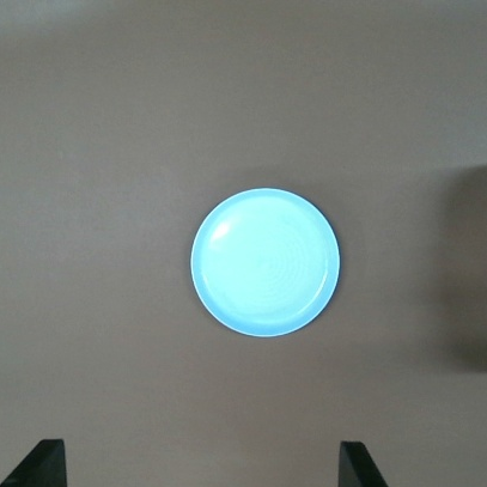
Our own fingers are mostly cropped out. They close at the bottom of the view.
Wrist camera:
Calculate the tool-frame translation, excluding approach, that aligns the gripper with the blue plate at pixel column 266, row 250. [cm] 5.4cm right, then 7.7cm up.
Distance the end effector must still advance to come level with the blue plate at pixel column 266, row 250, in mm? About 436mm.
